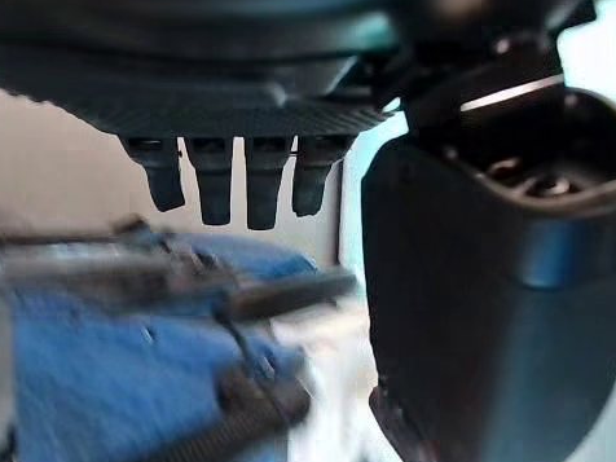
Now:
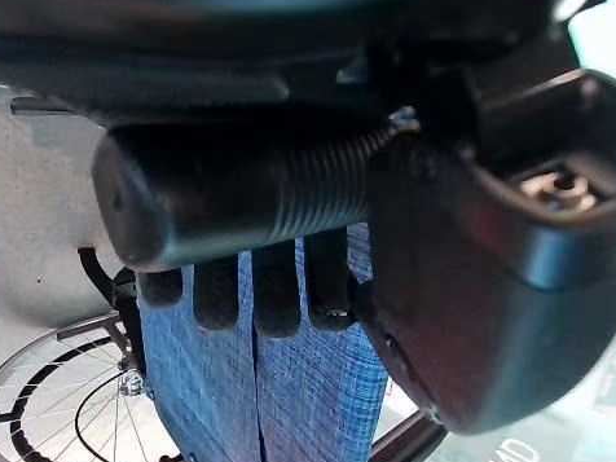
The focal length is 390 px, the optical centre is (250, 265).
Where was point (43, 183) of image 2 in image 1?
out of view
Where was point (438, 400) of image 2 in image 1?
on the gripper
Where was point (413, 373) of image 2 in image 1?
on the gripper
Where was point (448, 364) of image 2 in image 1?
on the gripper
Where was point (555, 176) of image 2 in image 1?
on the gripper
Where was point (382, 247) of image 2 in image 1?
on the gripper
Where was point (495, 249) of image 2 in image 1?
on the gripper
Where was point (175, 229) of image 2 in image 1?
moved
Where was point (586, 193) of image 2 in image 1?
on the gripper
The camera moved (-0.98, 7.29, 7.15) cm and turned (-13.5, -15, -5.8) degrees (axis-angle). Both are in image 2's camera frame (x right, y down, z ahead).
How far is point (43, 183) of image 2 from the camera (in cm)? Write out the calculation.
Match in image 1: out of view, so can't triangulate
Depth ≈ 69.1 cm
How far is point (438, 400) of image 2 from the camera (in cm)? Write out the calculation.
Match in image 1: it moves with the camera, so can't triangulate
Depth ≈ 7.1 cm
